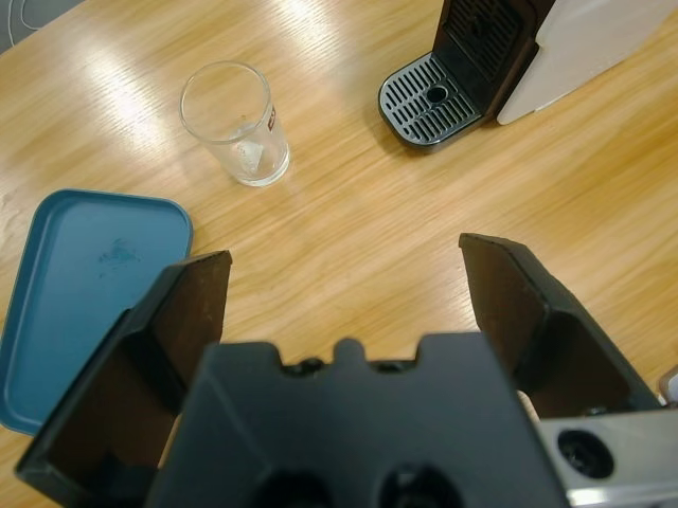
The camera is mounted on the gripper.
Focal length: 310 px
Which way, left or right, should the robot turn its wrist to bring the blue tray @ (97,249) to the middle of the picture?
=> Left
If arms enter from the left and right edges of the photo and the nearer arm always does the grasp, should the right arm take the blue tray @ (97,249)?
=> No
